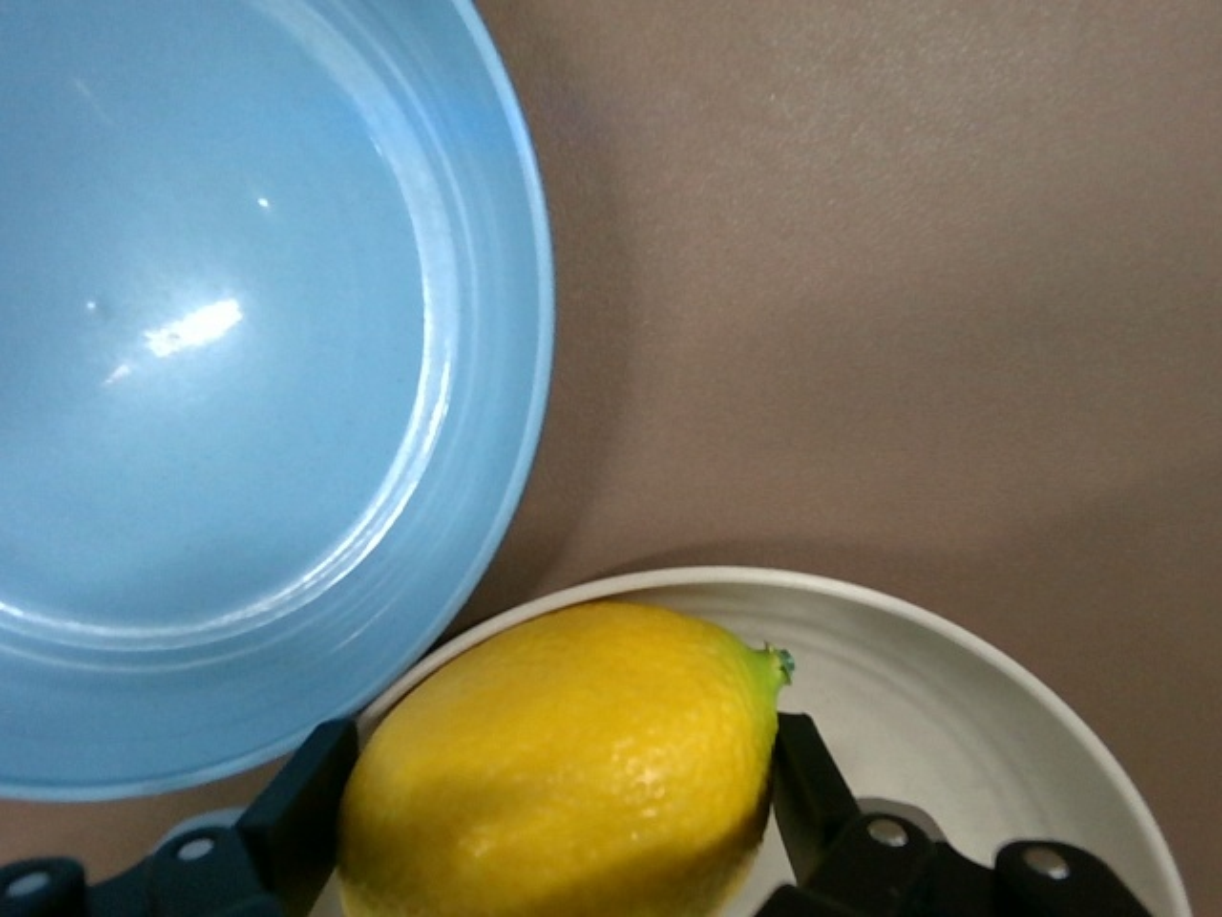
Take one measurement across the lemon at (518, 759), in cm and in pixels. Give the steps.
Physical size ≈ 7.2 cm
Endpoints: (359, 759), (768, 759)
Size in pixels = 768 − 359 = 409 px
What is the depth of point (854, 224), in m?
0.16
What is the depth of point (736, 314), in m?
0.16
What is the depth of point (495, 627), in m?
0.15
